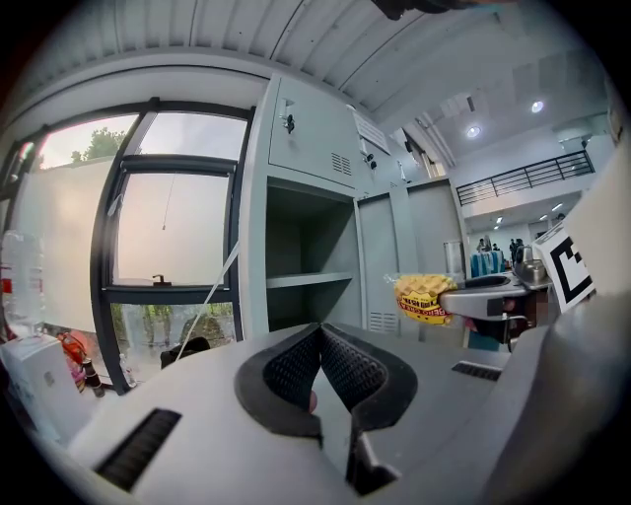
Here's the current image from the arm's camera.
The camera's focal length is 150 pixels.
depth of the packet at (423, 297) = 16 cm
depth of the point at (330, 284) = 52 cm
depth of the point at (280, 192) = 34 cm
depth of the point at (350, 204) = 43 cm
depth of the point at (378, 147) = 53 cm
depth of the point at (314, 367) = 9 cm
